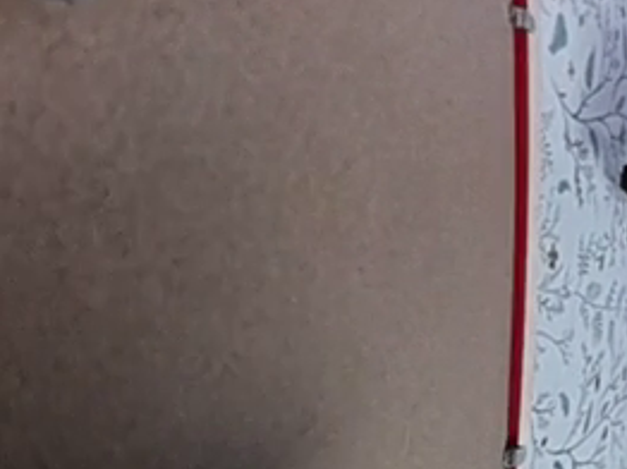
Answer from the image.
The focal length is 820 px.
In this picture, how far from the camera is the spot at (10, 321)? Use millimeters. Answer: 126
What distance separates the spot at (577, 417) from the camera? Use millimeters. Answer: 466
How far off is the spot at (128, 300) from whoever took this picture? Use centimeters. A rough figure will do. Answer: 15
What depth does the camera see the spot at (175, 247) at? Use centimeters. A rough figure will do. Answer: 16
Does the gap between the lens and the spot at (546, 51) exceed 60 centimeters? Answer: No.
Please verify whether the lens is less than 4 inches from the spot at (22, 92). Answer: No.
